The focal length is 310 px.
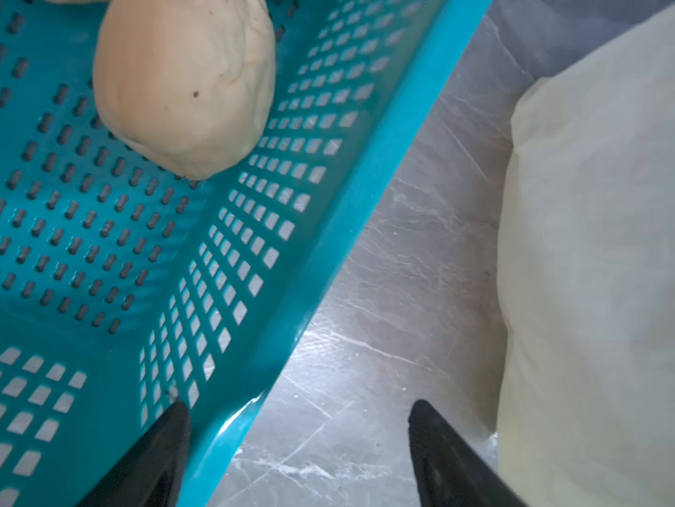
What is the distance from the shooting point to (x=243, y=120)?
0.120 m

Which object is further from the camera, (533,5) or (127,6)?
(533,5)

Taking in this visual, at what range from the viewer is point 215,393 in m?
0.091

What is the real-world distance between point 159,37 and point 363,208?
88mm

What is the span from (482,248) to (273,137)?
7.68 inches

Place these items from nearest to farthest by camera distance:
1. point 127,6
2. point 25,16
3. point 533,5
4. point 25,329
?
point 127,6, point 25,16, point 25,329, point 533,5

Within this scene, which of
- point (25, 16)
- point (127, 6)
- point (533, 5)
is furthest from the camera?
point (533, 5)

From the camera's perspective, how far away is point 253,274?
10.7 cm

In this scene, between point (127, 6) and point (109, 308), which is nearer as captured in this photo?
point (127, 6)

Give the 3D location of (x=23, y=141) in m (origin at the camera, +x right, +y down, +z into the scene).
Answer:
(-0.154, -0.051, 0.133)

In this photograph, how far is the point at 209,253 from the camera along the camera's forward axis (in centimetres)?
14.3

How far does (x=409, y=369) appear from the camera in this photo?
0.261 m

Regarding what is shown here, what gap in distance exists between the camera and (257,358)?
88 millimetres

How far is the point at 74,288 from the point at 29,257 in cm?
2.5

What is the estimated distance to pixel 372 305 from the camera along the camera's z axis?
236 mm

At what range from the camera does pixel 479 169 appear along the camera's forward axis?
250mm

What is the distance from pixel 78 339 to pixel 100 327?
0.038ft

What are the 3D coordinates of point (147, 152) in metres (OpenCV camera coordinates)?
(-0.079, -0.039, 0.119)

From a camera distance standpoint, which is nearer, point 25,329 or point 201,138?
point 201,138

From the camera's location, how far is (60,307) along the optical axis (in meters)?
0.152

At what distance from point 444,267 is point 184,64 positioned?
218mm

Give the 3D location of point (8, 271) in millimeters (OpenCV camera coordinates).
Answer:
(-169, 9, 140)

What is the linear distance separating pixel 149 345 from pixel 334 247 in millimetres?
118
